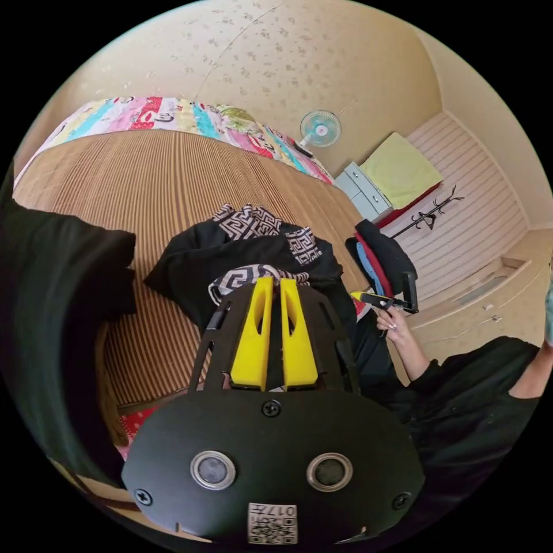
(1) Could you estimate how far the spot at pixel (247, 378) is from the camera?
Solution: I'd estimate 0.061 m.
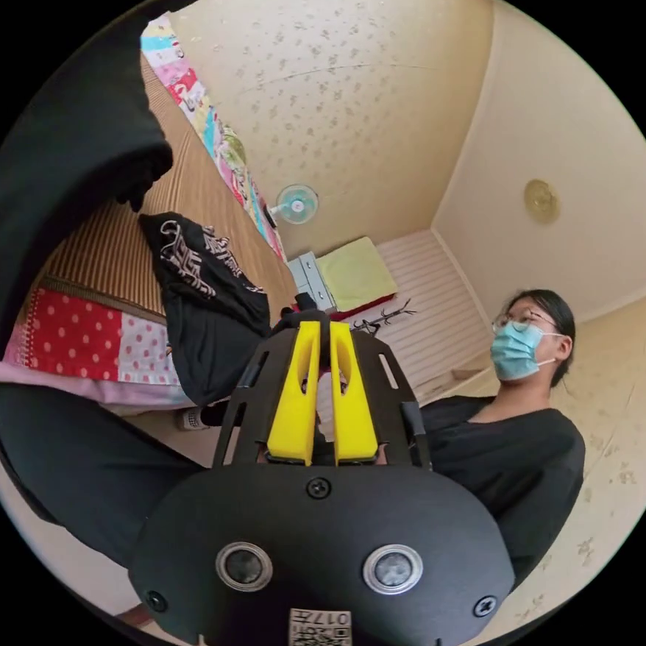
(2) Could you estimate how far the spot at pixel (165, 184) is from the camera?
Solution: I'd estimate 0.348 m.
